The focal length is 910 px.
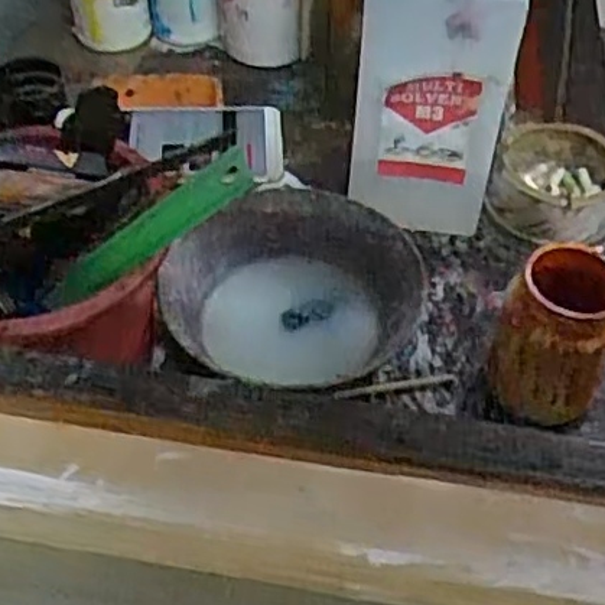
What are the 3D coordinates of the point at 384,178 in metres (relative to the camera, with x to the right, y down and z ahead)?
(0.058, -0.087, 0.633)

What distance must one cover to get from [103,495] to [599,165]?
0.511 metres

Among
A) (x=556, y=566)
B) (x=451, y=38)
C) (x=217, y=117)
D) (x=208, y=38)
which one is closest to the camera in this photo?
(x=556, y=566)

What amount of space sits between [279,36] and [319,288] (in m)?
0.294

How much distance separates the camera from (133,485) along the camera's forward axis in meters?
0.310

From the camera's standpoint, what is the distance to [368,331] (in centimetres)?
58.4

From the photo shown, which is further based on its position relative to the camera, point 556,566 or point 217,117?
point 217,117

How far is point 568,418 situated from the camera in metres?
0.574

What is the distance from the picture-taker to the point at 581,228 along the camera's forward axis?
2.097ft

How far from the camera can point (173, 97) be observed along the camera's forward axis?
69.4cm

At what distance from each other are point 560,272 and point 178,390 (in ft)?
0.789

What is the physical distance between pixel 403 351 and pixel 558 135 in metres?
0.224

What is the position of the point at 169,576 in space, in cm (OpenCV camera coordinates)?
(-4.7, 9.7, 32.5)

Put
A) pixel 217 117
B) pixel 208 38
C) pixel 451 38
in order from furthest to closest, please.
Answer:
pixel 208 38 > pixel 217 117 > pixel 451 38

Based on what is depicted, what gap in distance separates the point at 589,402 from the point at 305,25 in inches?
15.48

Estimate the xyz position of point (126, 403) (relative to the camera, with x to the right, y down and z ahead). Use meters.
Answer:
(-0.073, 0.042, 0.377)

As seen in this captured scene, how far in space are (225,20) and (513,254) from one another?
1.114ft

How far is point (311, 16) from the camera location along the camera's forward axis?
0.746 meters

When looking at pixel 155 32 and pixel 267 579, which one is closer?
pixel 267 579

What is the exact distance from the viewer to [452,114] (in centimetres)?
58.1

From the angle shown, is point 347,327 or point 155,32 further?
point 155,32

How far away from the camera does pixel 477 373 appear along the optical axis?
1.919ft

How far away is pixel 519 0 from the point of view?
1.712ft
